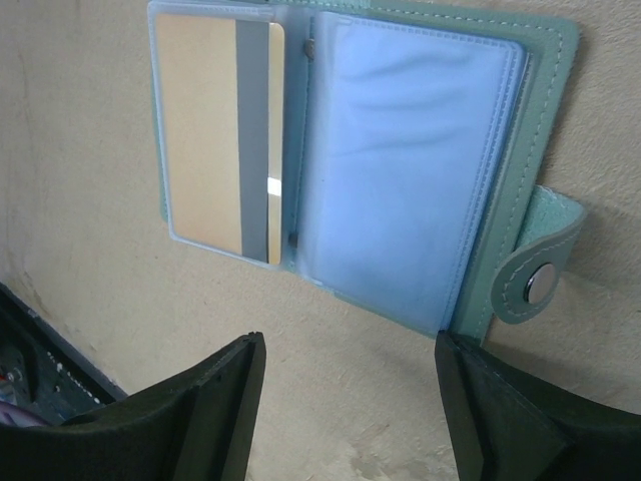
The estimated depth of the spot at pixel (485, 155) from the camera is 120 mm.
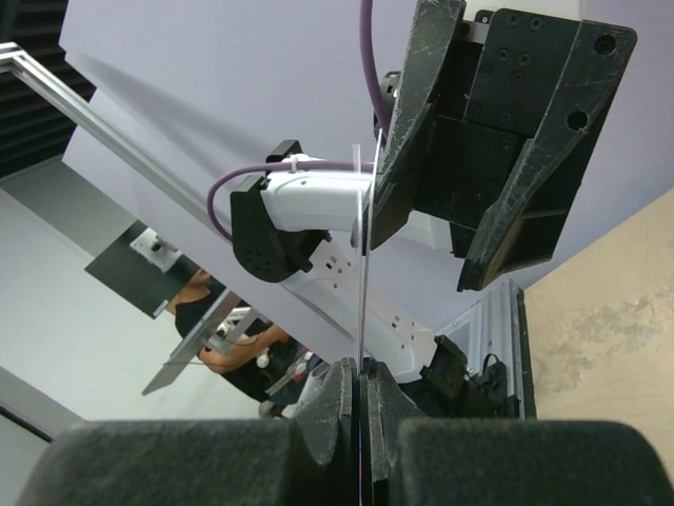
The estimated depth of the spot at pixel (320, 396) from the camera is 103 mm.
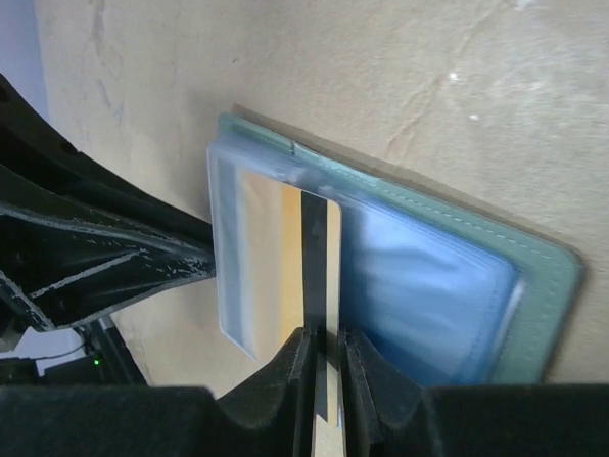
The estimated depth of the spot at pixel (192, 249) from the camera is 202 mm.
